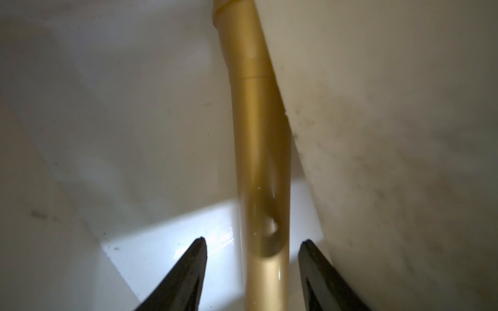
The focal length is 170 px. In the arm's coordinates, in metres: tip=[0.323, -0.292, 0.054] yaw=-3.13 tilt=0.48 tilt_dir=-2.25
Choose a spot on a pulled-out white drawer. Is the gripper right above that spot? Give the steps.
Pulled-out white drawer: at (121, 120)
Where the gripper would land: (248, 244)
Offset right in the image ≈ -0.071 m
Offset up in the image ≈ 0.067 m
Image right, in the arm's axes = (cos(yaw), sin(yaw)) = (cos(-3.13), sin(-3.13)) = (-1.000, -0.012)
Image up, in the arm's axes = (-sin(yaw), cos(yaw)) = (0.012, -1.000)
Move = offset right * image right + offset up * image up = -0.071 * (-1.000, -0.012) + 0.067 * (0.012, -1.000) = (0.072, -0.066) m
New position = tip + move = (0.323, -0.292) + (0.072, -0.066) = (0.395, -0.358) m
Distance to move = sqrt(0.072^2 + (-0.066)^2) = 0.098 m
Lined up (within 0.02 m)? 0.098 >= 0.02, so no
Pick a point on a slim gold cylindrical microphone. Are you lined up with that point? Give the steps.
Slim gold cylindrical microphone: at (260, 162)
Where the gripper would land: (248, 244)
Offset right in the image ≈ 0.004 m
Offset up in the image ≈ 0.045 m
Image right, in the arm's axes = (cos(yaw), sin(yaw)) = (cos(-3.13), sin(-3.13)) = (-1.000, -0.012)
Image up, in the arm's axes = (-sin(yaw), cos(yaw)) = (0.012, -1.000)
Move = offset right * image right + offset up * image up = 0.004 * (-1.000, -0.012) + 0.045 * (0.012, -1.000) = (-0.003, -0.045) m
New position = tip + move = (0.323, -0.292) + (-0.003, -0.045) = (0.320, -0.337) m
Distance to move = sqrt((-0.003)^2 + (-0.045)^2) = 0.045 m
Lined up (within 0.02 m)? 0.045 >= 0.02, so no
